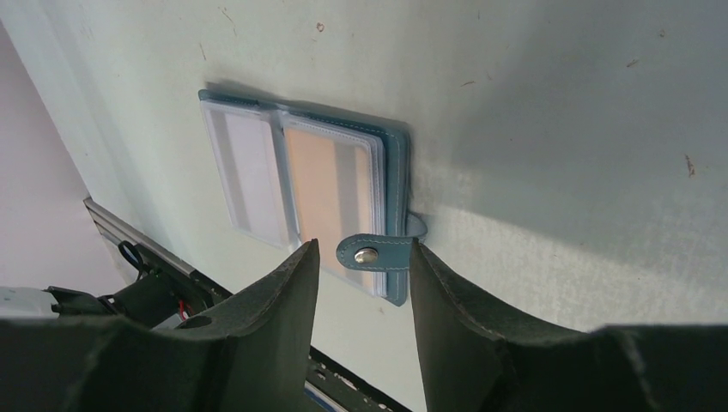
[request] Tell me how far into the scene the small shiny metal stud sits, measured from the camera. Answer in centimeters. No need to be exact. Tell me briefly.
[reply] The depth is 15 cm.
